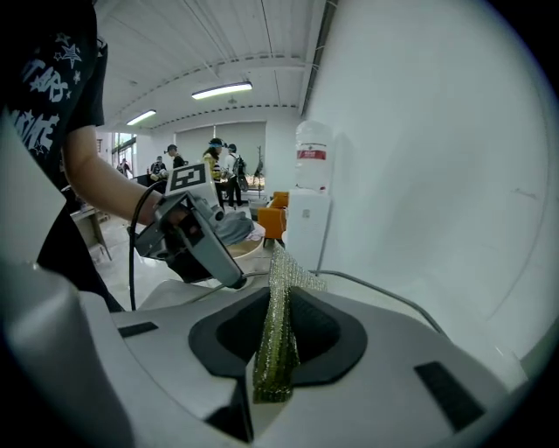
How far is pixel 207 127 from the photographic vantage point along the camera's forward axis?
3438mm

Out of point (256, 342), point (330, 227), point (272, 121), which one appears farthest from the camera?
point (272, 121)

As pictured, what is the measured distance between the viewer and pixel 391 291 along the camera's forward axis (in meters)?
0.30

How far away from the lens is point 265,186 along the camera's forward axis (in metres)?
3.94

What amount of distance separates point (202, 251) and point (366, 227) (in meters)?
0.56

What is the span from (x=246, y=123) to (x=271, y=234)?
3.67 metres

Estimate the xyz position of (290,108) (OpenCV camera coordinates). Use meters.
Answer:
(0.270, -3.307, 3.062)

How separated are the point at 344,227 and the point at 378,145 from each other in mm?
450

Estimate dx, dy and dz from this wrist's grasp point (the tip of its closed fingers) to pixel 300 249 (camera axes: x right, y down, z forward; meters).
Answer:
(0.166, 0.155, 0.929)

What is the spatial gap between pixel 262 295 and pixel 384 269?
0.45 m

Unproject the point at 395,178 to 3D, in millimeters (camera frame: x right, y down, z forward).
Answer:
(358, -143, 325)

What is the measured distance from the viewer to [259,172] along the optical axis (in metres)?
3.86

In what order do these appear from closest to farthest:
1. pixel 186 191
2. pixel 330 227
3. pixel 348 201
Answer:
pixel 186 191 < pixel 348 201 < pixel 330 227

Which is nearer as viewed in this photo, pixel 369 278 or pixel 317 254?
pixel 369 278

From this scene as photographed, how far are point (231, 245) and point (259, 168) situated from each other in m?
3.35

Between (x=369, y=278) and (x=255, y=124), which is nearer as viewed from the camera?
(x=369, y=278)

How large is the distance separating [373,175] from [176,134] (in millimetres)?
6042

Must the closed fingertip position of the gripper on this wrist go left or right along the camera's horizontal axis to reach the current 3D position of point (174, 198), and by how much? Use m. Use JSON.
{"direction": "left", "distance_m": 0.128}

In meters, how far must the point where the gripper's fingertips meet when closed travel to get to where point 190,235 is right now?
0.11

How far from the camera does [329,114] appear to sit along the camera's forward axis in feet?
3.16

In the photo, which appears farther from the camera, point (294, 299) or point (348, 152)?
point (348, 152)

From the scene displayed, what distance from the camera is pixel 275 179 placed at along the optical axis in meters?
3.83

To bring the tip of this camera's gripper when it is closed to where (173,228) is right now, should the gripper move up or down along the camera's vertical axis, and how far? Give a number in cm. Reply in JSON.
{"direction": "up", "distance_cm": 4.6}

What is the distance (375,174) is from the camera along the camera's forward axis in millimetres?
433

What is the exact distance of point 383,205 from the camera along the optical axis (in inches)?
15.33

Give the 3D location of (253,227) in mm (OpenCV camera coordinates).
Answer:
(-235, 28, 1126)

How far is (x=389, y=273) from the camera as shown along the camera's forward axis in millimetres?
323
